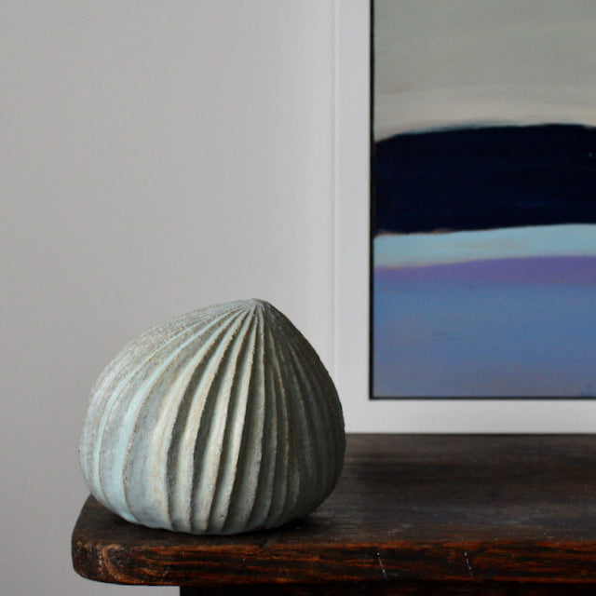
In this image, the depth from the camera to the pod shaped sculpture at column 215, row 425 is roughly 744 mm.
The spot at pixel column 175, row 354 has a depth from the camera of 764 mm.
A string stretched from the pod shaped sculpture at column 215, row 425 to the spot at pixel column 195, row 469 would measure 30 mm.
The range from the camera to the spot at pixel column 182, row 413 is 743 mm.
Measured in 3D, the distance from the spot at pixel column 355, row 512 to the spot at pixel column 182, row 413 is 147 mm.
